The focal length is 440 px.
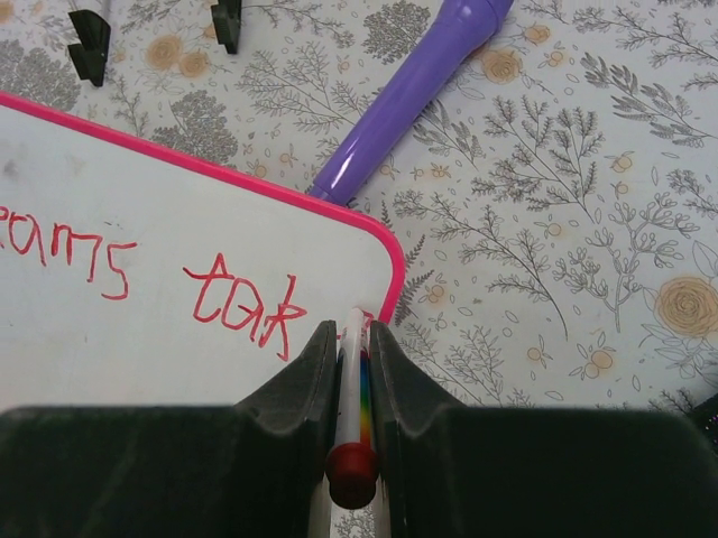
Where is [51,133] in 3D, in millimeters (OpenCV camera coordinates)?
(-151, -69, 213)

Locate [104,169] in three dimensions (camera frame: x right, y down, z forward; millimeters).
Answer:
(-124, -51, 214)

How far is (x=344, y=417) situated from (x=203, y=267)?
150mm

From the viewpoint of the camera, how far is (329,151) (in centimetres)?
36.6

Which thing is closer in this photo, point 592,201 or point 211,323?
point 211,323

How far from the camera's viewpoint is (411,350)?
1.040ft

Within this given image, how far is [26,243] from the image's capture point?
0.236m

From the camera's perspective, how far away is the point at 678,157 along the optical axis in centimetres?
30.4

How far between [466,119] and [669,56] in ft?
0.495

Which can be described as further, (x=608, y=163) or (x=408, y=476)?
(x=608, y=163)

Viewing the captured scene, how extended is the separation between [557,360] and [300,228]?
20.0 centimetres

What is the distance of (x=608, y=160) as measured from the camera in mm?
314

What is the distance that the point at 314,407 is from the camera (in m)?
0.080

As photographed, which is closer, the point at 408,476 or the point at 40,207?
the point at 408,476

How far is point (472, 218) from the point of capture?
1.074 feet

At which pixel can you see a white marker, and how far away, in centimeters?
[357, 382], 11.0 centimeters

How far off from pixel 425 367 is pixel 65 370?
227 millimetres

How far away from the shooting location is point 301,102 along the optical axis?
0.382 metres
